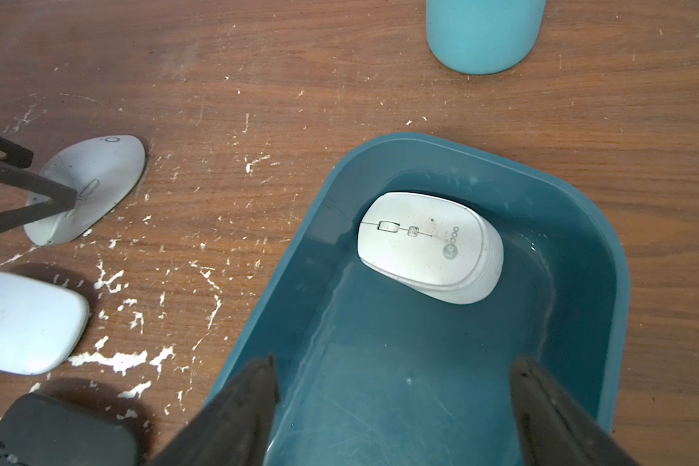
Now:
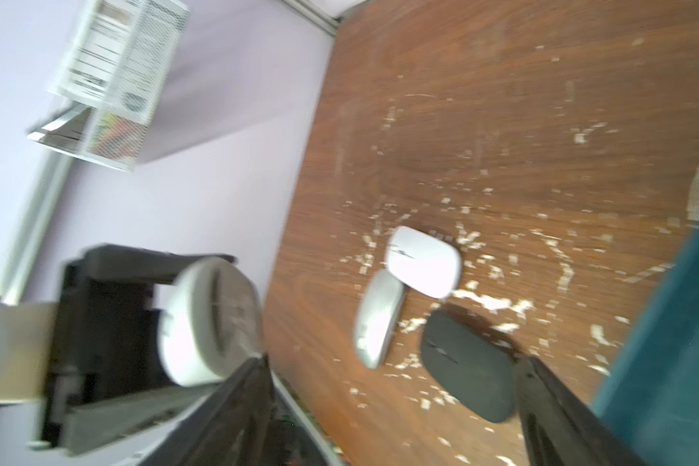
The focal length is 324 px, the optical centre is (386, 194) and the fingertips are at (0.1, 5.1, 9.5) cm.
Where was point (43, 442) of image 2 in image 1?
out of view
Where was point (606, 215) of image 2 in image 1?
[259, 241]
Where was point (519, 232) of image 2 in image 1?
[174, 266]
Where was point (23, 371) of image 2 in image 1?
out of view
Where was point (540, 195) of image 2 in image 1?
[202, 224]
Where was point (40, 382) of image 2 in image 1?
out of view
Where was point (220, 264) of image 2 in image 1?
out of view
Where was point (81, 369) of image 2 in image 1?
out of view
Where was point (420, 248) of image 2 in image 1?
[21, 303]
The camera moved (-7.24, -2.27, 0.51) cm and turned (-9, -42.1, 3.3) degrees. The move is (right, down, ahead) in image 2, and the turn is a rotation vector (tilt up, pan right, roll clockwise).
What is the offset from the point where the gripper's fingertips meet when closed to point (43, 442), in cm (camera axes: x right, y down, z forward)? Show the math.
Same point in image 1: out of view, so can't triangulate
Depth ~ 17.7 cm
Right of the camera ~ -18.8 cm
Down from the camera ~ 12.6 cm
From the fingertips = (right, down, depth) - fingertips = (-18.8, 12.6, 17.7) - (0.1, 5.1, 9.5) = (-18.9, 7.5, 8.2) cm
Would the fingertips close on that exact spot? no
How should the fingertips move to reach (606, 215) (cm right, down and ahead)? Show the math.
Same point in image 1: (259, 241)
Lens distortion: small
With the camera's turn undone = (259, 241) rotated by (9, 42.1, -3.3) degrees = (510, 187)
Parallax in x = 510 - 606 = -96 px
Pixels from centre = 510 - 386 = 124 px
Depth = (focal length * move right - pixels from centre * move ahead) / parallax = (324 * (-7.24) - 124 * 0.51) / (-96) = (-2345.76 - 63.24) / (-96) = -2409 / (-96) = 25.1 cm
Right of the camera = (x - centre x) * depth / focal length = (606 - 386) * 25.1 / 324 = 17.0 cm
Down from the camera = (y - centre y) * depth / focal length = (215 - 194) * 25.1 / 324 = 1.6 cm
From the fingertips = (right, down, depth) - fingertips = (17.0, 1.6, 25.1) - (0.1, 5.1, 9.5) = (16.9, -3.5, 15.6) cm
Would the fingertips close on that exact spot? no
